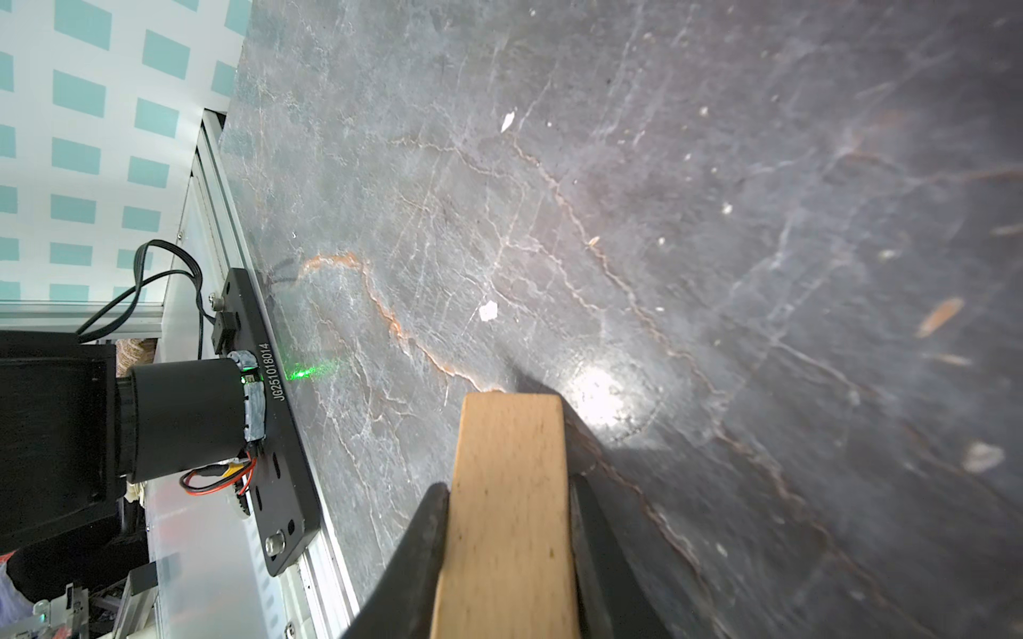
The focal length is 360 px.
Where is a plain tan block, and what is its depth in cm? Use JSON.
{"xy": [506, 587], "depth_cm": 6.9}
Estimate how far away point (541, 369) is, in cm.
10.7
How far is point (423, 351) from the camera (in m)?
0.141
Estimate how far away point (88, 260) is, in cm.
43.7
